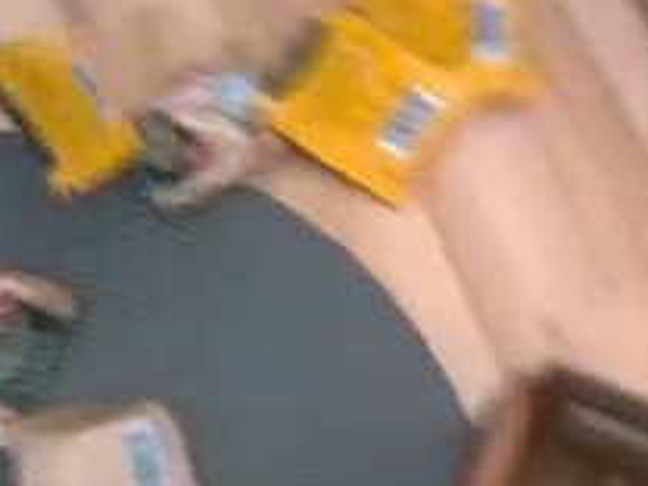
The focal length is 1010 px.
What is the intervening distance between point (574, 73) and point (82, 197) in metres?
0.212

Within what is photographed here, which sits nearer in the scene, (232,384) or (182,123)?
(232,384)

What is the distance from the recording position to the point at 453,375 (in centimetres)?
40.6

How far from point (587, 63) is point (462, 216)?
0.295ft

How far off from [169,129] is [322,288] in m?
0.096

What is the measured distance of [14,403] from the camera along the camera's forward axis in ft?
1.241

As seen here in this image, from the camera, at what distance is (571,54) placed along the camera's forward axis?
0.475 m

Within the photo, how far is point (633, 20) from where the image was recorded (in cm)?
48.5

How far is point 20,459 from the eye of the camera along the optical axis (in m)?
0.366

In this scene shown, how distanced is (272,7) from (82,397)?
0.199m

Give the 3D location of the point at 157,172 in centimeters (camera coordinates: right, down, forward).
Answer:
(-7.0, -3.0, 42.8)

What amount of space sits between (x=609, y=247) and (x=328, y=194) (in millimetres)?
109

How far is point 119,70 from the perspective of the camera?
1.491 feet

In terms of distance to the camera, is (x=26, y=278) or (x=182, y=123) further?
(x=182, y=123)

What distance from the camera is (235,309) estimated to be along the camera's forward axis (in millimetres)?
408

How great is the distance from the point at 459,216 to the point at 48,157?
0.552 ft

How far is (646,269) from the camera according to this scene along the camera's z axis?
0.433m

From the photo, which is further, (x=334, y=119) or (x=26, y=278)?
(x=334, y=119)

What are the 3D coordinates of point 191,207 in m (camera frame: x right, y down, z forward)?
(-0.056, -0.015, 0.424)

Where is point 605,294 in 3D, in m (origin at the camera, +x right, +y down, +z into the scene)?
(0.104, 0.021, 0.427)

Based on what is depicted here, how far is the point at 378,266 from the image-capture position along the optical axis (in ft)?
1.391
